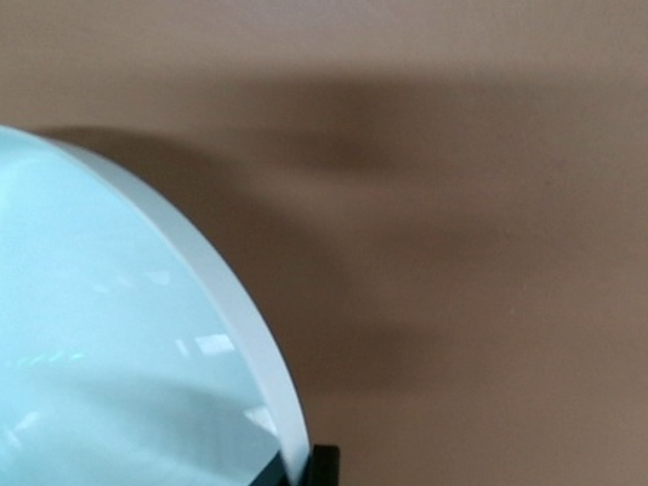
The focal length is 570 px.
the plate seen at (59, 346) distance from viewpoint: 0.194 m.
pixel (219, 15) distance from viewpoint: 0.184 m.
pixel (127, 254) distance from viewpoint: 0.172 m.
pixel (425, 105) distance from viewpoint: 0.191 m.
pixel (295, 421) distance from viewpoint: 0.141 m.
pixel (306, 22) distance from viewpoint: 0.183 m.
